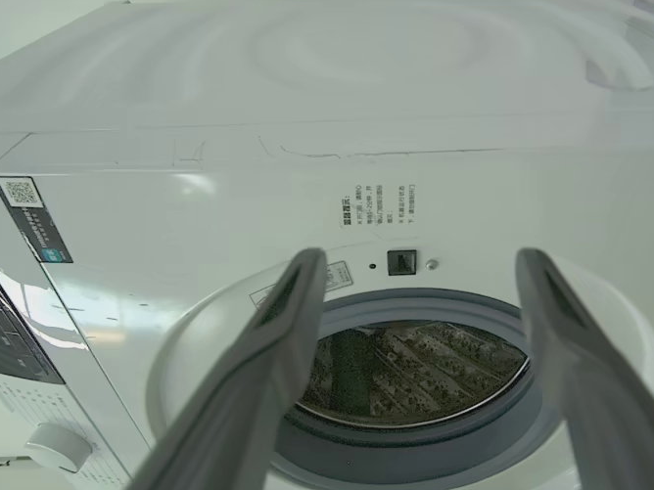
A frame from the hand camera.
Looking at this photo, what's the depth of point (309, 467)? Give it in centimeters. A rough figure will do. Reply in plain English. Looking through the camera, point (309, 467) is about 56 cm away.
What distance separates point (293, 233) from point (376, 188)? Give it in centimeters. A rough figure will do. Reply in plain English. Measured point to point, point (293, 233) and point (376, 188) are 6 cm apart.
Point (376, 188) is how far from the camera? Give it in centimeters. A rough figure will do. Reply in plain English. The scene depth at point (376, 188) is 30 cm.
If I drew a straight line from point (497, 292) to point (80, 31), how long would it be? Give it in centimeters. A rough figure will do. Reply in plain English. Measured in 3D, the distance from point (497, 292) to point (80, 31) is 55 cm.
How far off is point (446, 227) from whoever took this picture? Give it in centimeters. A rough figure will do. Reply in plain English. The depth of point (446, 227) is 32 cm.
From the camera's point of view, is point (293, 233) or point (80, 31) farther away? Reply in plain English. Of point (80, 31) and point (293, 233), the more distant from the viewpoint is point (80, 31).
